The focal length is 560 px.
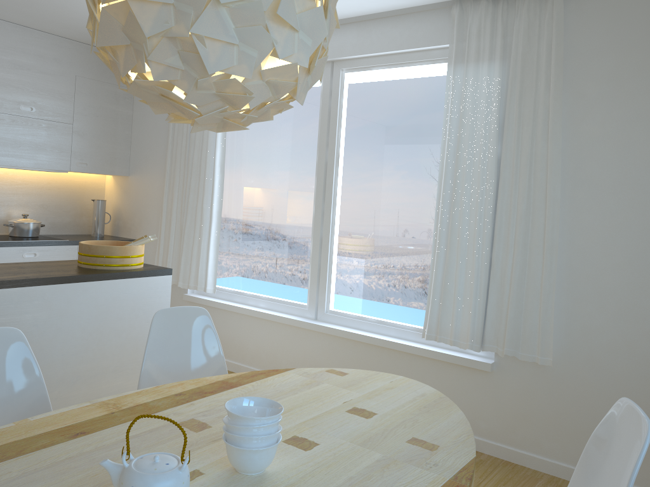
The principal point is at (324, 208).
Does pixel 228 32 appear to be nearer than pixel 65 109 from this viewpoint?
Yes

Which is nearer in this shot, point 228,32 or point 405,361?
point 228,32

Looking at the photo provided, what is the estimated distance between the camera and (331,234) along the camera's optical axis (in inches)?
162

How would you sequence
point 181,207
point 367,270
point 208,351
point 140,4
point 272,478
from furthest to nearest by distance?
1. point 181,207
2. point 367,270
3. point 208,351
4. point 272,478
5. point 140,4

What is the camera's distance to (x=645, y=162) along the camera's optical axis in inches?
113

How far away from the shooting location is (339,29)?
4.04 metres

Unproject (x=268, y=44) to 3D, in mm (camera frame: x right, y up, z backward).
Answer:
(-124, 360, -1236)

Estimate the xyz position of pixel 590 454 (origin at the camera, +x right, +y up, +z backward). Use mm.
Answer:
(830, -772, -1759)

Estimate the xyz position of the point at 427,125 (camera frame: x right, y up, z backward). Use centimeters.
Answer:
(68, 55, -371)

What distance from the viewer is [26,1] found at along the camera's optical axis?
13.0ft

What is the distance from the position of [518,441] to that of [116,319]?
2.39 metres

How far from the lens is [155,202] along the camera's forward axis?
5.21m

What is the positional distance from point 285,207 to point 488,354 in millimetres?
1873

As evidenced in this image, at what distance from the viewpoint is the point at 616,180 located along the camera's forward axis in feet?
9.70

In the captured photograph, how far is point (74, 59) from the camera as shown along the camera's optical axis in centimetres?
496

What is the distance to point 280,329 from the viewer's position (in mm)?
4283

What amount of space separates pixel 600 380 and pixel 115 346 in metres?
2.65

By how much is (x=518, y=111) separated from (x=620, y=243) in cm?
89

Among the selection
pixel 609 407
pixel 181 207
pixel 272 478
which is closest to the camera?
pixel 272 478

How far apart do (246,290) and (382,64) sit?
6.91 ft

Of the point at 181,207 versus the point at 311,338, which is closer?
the point at 311,338

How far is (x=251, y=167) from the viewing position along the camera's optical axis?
464cm

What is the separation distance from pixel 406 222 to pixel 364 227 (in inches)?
13.1
